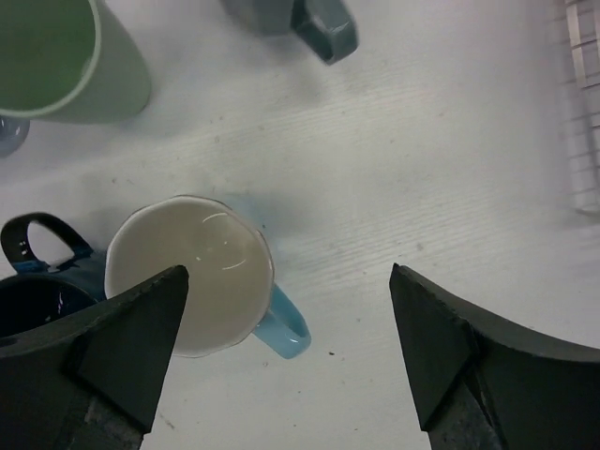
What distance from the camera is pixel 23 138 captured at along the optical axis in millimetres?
269

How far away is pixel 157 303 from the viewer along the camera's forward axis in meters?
0.127

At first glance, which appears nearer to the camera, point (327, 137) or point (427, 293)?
point (427, 293)

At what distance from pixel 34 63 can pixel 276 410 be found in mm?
303

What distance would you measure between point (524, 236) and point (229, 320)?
251 millimetres

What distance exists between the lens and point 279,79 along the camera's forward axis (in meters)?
0.273

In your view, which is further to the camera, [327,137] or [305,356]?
[305,356]

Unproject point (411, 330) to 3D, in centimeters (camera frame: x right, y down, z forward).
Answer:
(3.8, 3.7, 13.1)

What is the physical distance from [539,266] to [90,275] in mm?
339

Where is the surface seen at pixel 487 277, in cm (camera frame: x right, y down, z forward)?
(15.2, 4.2, 30.5)

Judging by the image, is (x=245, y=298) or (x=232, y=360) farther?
(x=232, y=360)

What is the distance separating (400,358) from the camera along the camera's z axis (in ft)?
1.023

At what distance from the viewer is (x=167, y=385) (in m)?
0.305

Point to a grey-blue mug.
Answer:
(305, 19)

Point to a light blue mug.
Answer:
(192, 271)

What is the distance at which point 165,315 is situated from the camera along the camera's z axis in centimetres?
13.4

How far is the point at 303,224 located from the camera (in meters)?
0.290

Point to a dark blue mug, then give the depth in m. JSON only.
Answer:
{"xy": [38, 291], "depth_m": 0.212}

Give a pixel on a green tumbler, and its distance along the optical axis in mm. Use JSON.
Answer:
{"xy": [56, 56], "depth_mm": 223}

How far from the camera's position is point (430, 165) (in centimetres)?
28.8

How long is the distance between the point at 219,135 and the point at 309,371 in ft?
0.678
